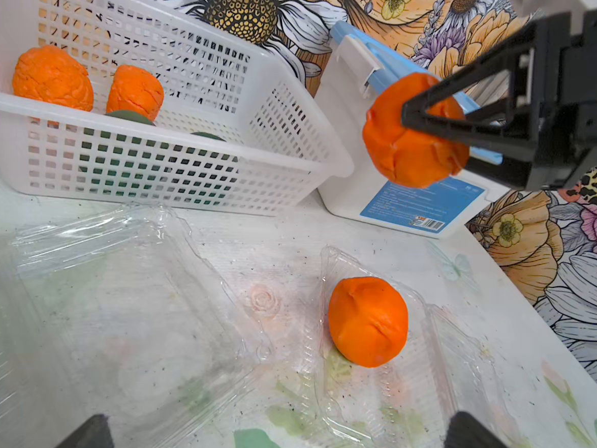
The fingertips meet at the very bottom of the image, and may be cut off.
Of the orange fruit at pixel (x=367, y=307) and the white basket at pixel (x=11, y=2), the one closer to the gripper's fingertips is the orange fruit.
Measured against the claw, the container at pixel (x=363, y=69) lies right.
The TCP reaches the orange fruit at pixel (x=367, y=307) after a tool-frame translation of 7.5 centimetres to the right, 9.9 centimetres down and 18.6 centimetres forward.
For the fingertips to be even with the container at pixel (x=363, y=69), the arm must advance 39.6 centimetres.
